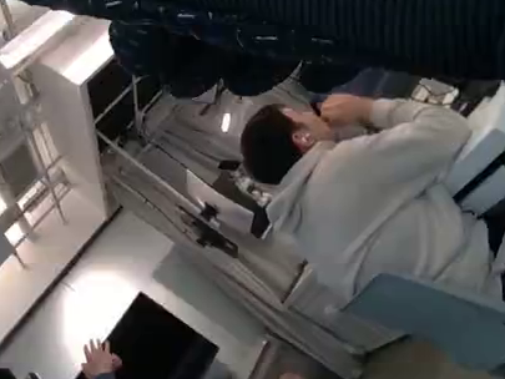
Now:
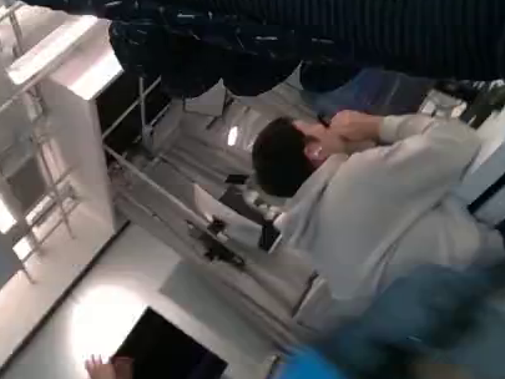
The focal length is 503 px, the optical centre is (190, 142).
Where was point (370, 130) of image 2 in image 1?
[361, 113]
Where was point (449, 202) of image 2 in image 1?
[434, 191]
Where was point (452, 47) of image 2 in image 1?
on the gripper
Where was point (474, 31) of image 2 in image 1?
on the gripper
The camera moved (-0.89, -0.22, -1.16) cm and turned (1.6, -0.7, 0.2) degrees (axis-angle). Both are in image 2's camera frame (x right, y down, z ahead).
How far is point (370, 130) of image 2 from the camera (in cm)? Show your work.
Same point in image 1: (361, 113)
Lens distortion: small
Without the rotation = (361, 113) rotated by (-1.6, 0.7, -0.2) degrees = (368, 126)
Shift in y = 126 - 130 = -4 px, too small to triangulate
Estimated depth: about 130.2 cm
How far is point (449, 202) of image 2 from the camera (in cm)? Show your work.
Same point in image 1: (434, 191)
Lens distortion: small
Without the rotation = (434, 191) rotated by (-1.6, 0.7, -0.2) degrees = (443, 205)
Shift in x = 443 - 449 = -6 px, too small to triangulate
Estimated depth: about 107.7 cm
